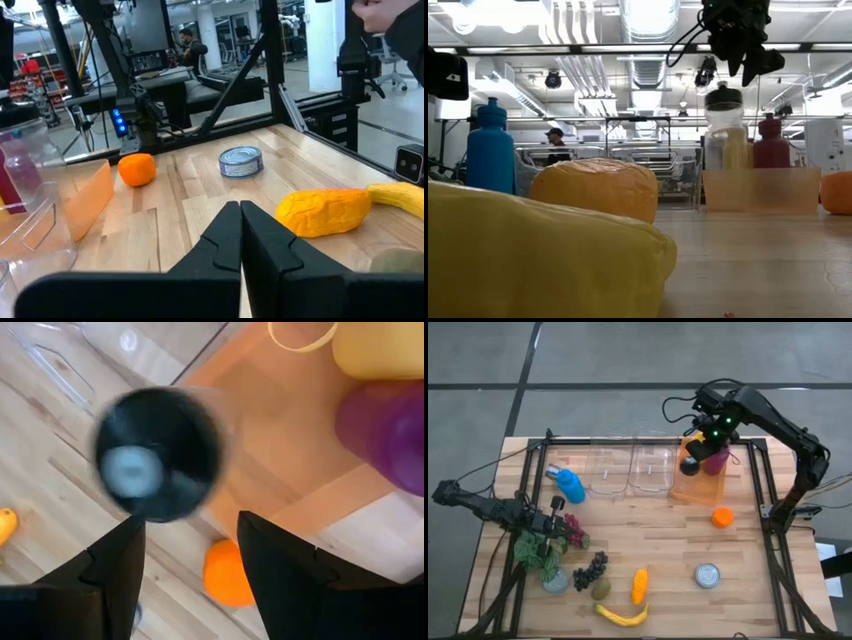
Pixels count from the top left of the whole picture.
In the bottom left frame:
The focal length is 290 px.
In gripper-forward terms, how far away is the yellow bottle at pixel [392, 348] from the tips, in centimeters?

About 8.4 cm along the axis.

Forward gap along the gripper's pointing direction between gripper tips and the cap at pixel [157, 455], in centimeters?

I'd say 2.5 cm.

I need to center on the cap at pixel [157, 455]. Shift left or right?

Left for the cap at pixel [157, 455].

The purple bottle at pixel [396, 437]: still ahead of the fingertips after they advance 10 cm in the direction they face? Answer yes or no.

No.

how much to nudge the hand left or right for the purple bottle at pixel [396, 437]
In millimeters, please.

Roughly 119 mm right.

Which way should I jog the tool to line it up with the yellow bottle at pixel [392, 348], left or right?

Right, as far as I can tell.

